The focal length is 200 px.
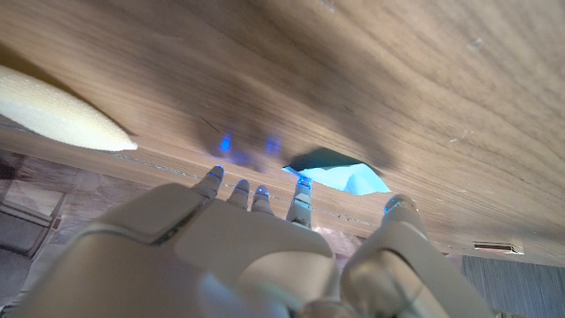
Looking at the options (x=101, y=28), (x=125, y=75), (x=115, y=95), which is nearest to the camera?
(x=101, y=28)

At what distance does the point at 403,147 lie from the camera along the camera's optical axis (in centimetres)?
12.5

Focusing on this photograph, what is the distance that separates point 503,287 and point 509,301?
64 millimetres

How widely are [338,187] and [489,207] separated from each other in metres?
0.15

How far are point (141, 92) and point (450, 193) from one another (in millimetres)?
254

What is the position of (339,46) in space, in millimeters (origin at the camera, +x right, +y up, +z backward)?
(19, 40, -71)

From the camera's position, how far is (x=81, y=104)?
13.7 centimetres

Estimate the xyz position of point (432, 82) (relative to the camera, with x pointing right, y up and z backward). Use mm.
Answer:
(58, 31, -78)

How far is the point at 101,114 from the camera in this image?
0.15 meters

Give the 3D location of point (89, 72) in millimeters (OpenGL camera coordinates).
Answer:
(-112, 49, -112)

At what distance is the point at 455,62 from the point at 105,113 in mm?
221

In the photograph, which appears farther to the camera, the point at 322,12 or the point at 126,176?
the point at 126,176

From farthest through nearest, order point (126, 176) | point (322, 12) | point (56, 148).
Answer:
point (126, 176) → point (56, 148) → point (322, 12)

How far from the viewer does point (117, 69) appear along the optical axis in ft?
0.34

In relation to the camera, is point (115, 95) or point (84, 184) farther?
point (84, 184)

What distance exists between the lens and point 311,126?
12.1 cm

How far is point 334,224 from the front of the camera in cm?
55.0

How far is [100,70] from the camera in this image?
0.11 metres

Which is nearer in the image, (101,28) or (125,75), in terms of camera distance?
(101,28)

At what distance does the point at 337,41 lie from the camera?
0.07 metres

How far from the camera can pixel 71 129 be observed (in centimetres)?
14.4
